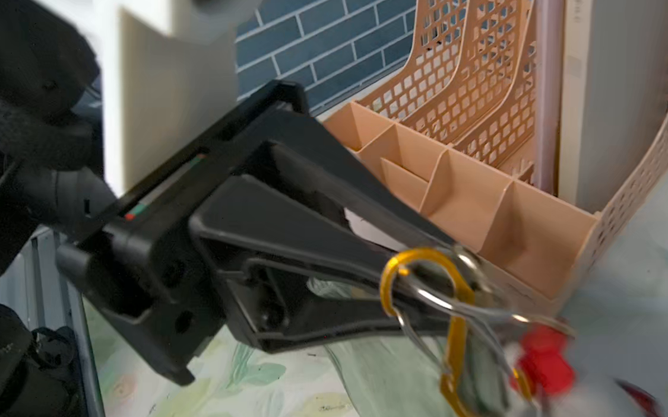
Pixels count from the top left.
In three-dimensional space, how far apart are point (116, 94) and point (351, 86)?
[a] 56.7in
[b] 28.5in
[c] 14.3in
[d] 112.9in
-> [b]
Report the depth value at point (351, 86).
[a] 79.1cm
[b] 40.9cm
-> [a]
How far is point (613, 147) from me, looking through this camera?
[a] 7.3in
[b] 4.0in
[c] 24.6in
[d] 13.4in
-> [d]
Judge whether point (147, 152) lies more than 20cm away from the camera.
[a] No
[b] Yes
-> [a]
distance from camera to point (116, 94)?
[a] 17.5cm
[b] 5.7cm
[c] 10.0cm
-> [c]
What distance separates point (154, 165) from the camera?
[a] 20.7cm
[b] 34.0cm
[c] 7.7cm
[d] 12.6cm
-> [d]
